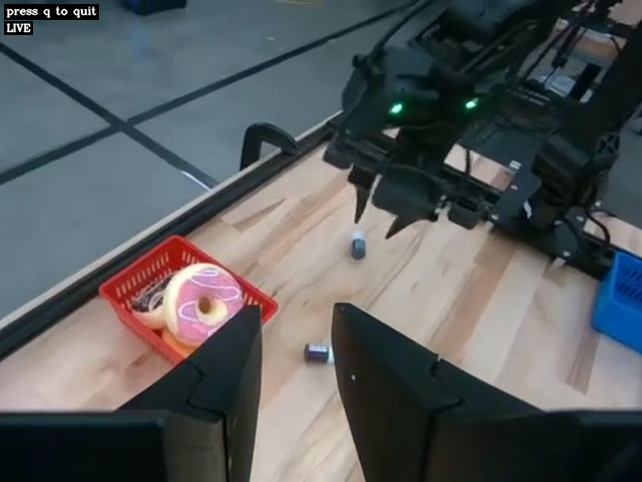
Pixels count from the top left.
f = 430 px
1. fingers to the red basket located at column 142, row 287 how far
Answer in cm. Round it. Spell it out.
Forty centimetres
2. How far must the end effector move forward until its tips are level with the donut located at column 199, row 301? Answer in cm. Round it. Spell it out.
Twenty-eight centimetres
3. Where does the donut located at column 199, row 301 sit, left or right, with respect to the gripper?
Left
